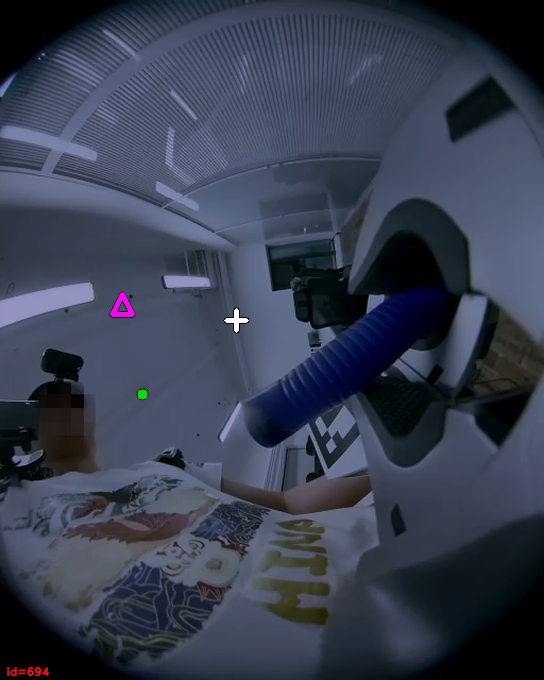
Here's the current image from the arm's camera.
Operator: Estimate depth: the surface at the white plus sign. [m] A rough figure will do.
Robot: Around 4.5 m.
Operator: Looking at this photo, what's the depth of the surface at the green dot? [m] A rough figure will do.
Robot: Around 2.1 m.
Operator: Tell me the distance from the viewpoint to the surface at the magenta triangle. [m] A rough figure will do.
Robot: Around 1.9 m.
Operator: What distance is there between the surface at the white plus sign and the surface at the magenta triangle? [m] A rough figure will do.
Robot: Around 2.9 m.
